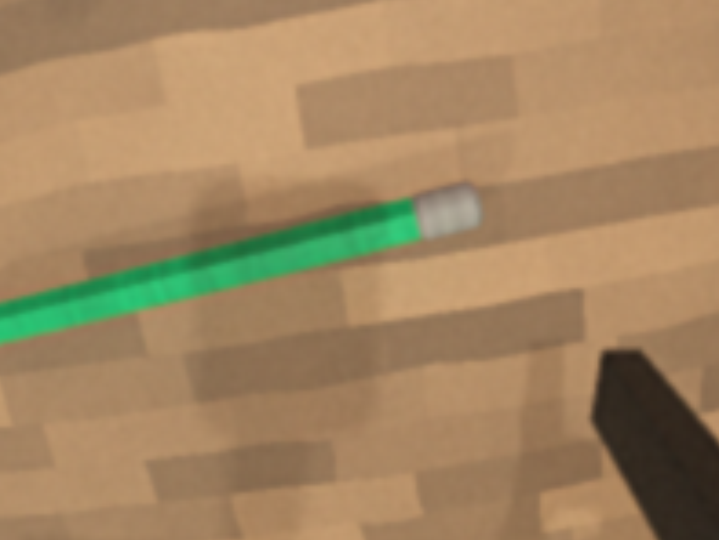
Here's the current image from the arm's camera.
1. What is the direct line distance between the pencil located at (217, 268) and point (74, 63)? Roughly is fine. Answer in a sentence.
Between the pencil located at (217, 268) and point (74, 63), the distance is 41 millimeters.
2. Depth of the pencil located at (217, 268) from the viewer? Roughly is fine. Answer in a sentence.
The z-distance from the camera to the pencil located at (217, 268) is 142 millimeters.
3. please estimate depth for point (450, 111)
Roughly is fine. Answer in a sentence.
Point (450, 111) has a depth from the camera of 142 millimeters.
